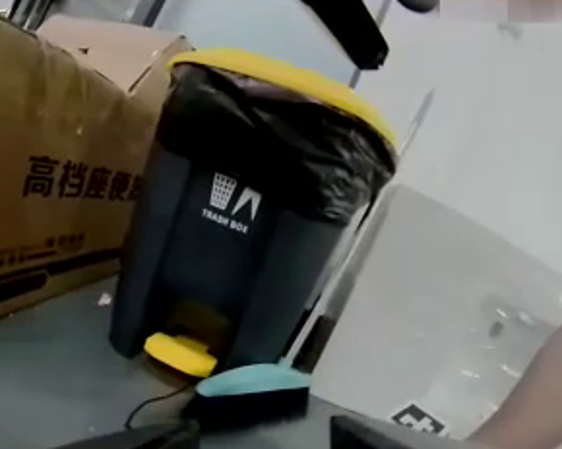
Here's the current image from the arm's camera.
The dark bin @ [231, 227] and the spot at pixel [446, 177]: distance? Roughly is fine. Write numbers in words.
sixty-three centimetres

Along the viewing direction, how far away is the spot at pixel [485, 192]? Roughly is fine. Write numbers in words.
seventy-six centimetres

